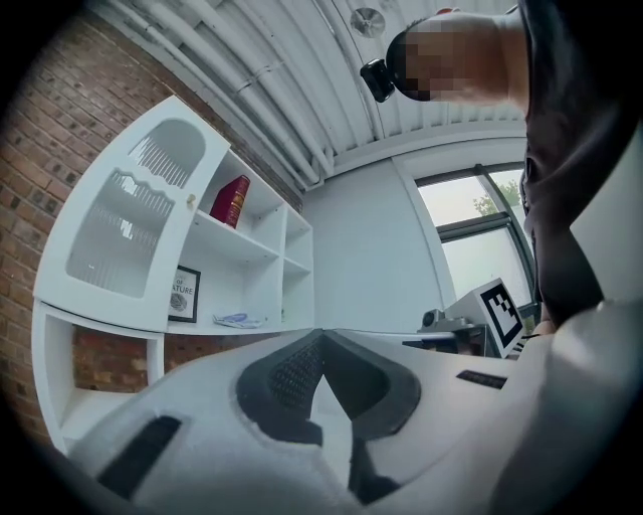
- what is the distance from camera to pixel (323, 316) minus the distance to pixel (219, 212)
- 58.0 cm
- between pixel (377, 170) and pixel (407, 230) which is further from camera
- Pixel (377, 170)
- Need depth of pixel (418, 137) from the camera.
- 112.4 cm
